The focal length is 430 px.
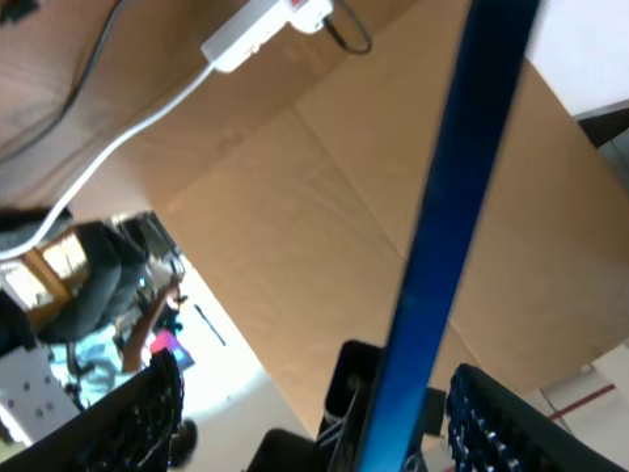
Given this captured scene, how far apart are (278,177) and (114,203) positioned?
0.34 m

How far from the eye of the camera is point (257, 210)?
972 millimetres

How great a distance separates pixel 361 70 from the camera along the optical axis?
881 mm

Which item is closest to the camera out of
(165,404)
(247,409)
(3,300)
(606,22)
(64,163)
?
(165,404)

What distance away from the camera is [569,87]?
0.77 metres

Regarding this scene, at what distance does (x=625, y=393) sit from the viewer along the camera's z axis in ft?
8.33

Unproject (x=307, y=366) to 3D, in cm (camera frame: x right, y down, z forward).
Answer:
(-1.7, 29.9, 97.7)

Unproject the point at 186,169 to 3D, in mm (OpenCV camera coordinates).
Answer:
(-257, -133, 856)

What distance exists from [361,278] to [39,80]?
0.70m

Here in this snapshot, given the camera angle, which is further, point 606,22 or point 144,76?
point 606,22

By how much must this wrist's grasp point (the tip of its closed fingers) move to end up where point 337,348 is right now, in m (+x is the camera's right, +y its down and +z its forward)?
(0.052, 0.219, 0.865)

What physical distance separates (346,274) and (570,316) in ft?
1.51

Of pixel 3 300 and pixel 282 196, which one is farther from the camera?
pixel 282 196

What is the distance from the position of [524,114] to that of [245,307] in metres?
0.72

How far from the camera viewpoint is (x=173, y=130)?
63.9 centimetres

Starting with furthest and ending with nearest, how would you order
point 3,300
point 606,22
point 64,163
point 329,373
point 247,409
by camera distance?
1. point 247,409
2. point 329,373
3. point 606,22
4. point 64,163
5. point 3,300

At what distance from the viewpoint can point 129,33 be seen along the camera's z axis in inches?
15.12

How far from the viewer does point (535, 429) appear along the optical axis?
6.4 centimetres

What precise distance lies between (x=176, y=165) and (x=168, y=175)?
32 mm

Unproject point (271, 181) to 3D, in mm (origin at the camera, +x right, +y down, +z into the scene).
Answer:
(-96, -122, 957)

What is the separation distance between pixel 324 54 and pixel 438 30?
252 millimetres

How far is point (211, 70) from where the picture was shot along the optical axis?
0.55 meters

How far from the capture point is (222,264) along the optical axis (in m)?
1.00

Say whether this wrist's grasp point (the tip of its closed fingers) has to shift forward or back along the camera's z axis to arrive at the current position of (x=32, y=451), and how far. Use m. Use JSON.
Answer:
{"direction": "back", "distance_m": 0.037}

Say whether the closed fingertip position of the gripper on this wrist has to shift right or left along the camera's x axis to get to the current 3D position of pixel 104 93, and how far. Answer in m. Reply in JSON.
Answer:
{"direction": "left", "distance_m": 0.219}

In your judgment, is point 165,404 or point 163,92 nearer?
point 165,404

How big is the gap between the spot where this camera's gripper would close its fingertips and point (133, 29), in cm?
39.7
